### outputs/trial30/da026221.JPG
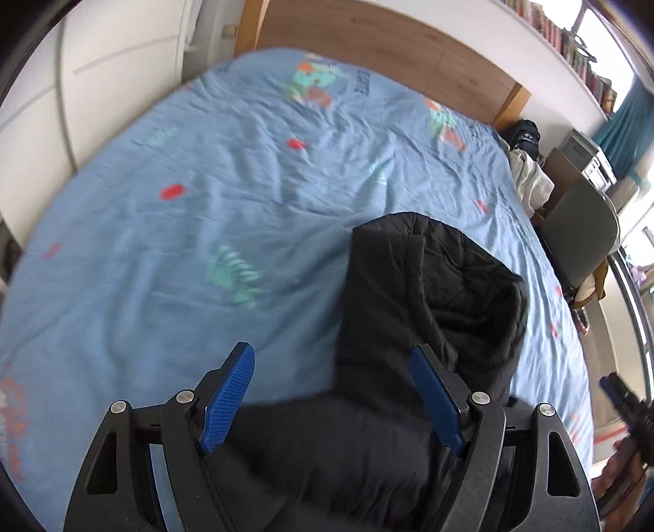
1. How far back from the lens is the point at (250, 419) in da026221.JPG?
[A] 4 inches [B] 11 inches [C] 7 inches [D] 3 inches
[C]
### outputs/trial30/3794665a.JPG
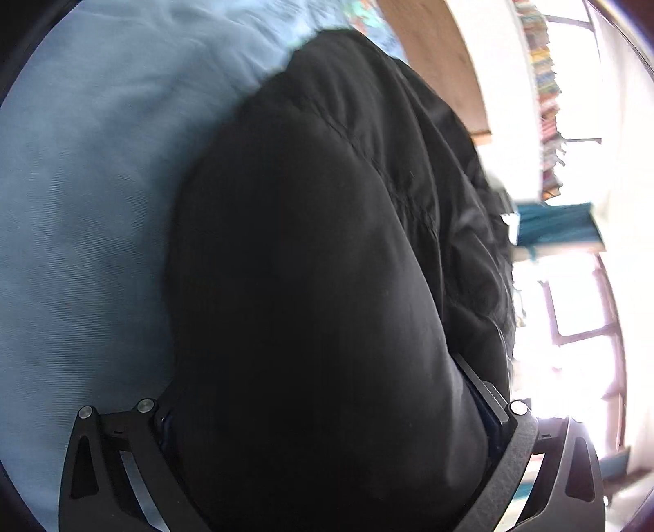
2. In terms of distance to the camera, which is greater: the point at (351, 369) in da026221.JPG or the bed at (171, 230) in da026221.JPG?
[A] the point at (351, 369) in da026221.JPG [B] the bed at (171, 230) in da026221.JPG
[B]
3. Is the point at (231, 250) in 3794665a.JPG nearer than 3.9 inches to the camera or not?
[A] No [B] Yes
[B]
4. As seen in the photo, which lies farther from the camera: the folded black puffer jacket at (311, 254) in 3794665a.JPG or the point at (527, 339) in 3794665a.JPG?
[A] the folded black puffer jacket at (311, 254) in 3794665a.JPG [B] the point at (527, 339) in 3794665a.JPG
[B]
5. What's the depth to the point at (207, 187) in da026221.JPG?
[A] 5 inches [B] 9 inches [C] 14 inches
[C]
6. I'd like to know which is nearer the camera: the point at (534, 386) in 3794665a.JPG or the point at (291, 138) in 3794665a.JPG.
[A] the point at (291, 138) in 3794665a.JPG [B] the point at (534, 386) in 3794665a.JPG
[A]
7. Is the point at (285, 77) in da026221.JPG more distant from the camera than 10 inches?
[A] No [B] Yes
[B]
